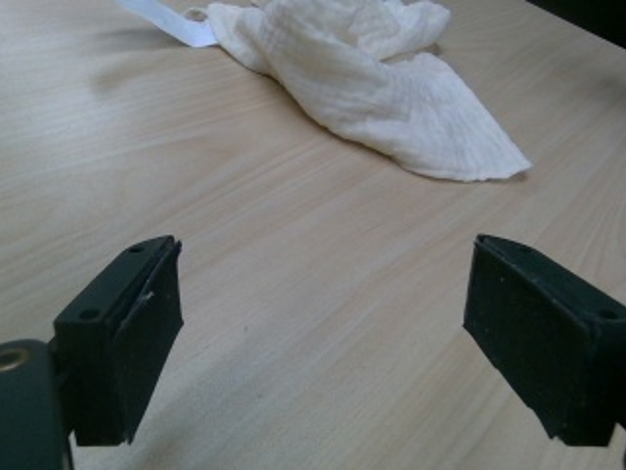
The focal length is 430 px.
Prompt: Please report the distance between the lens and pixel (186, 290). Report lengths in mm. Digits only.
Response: 158

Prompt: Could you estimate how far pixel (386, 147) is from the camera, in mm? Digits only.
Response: 243

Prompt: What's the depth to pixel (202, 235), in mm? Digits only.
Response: 176

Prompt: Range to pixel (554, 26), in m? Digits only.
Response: 0.500

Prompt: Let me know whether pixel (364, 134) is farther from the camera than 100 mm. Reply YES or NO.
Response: YES

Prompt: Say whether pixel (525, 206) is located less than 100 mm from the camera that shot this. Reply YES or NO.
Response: NO

